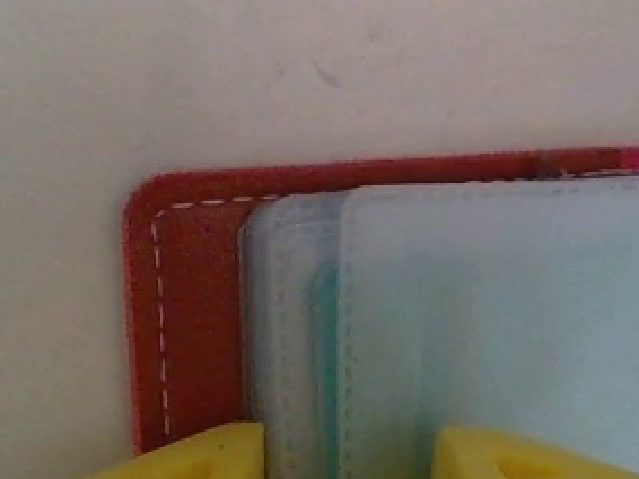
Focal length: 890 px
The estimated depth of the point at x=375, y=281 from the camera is 9.3 cm.
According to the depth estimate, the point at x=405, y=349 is 9.5 cm from the camera.
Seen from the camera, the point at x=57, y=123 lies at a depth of 8.9 cm.
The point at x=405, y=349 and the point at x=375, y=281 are 0.8 cm apart.
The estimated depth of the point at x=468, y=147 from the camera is 10.2 cm.
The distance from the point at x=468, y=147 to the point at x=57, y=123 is 4.5 cm.
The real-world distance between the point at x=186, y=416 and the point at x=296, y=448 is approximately 1.2 cm.
